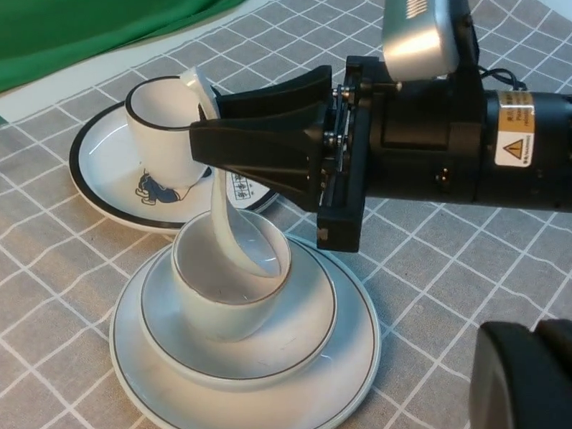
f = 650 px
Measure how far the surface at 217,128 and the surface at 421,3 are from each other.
Around 11.6 centimeters.

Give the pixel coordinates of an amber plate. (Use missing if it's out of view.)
missing

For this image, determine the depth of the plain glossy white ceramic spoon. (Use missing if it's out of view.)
Approximately 38.3 centimeters.

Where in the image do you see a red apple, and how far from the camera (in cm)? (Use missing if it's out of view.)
missing

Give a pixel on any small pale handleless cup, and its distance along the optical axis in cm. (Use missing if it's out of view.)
215,305, 38.1 centimeters

